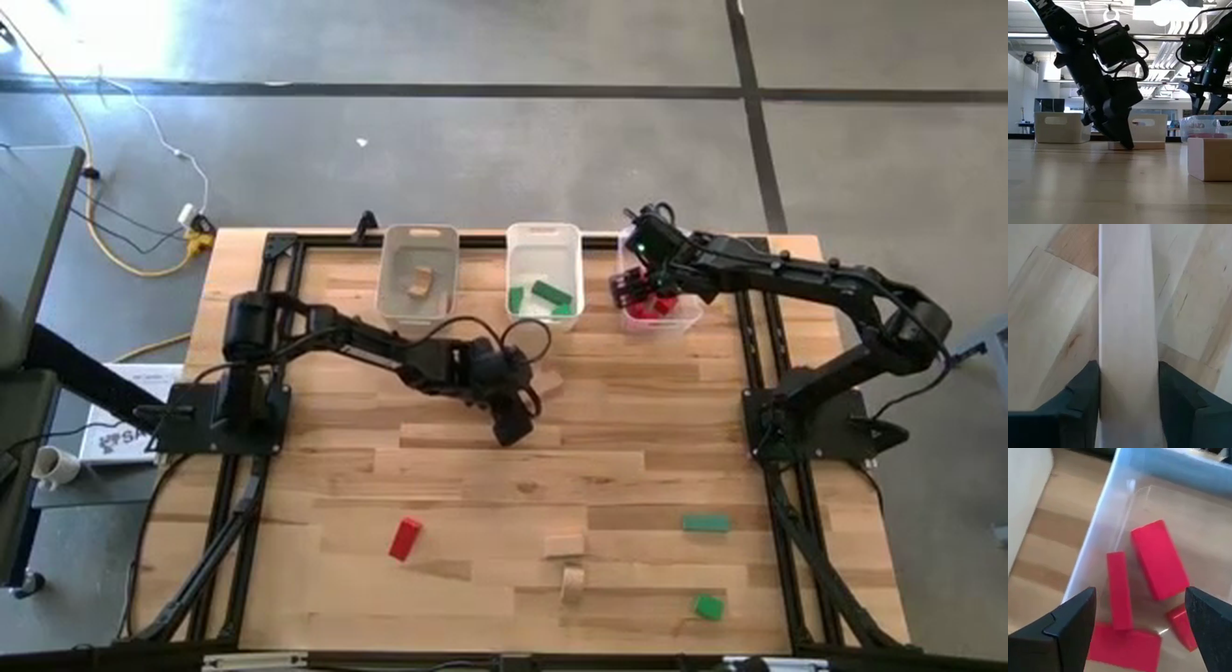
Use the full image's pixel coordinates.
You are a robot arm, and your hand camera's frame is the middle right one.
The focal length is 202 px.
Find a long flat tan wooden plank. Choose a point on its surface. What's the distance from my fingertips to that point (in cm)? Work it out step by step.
Where the fingertips would meet: pixel (1128, 373), depth ≈ 11.0 cm
Long flat tan wooden plank: pixel (1127, 317), depth ≈ 9.6 cm
Ahead = object depth - fingertip depth = 9.6 - 11.0 = -1.4 cm
Right of the fingertips ≈ -0.2 cm
Down from the fingertips ≈ -2.9 cm
Distance = sqrt(ahead^2 + right^2 + down^2) = sqrt((-1.4)^2 + (-0.2)^2 + (-2.9)^2) = 3.2 cm
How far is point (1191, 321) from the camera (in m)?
0.113
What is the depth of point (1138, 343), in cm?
9.4
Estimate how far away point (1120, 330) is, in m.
0.095
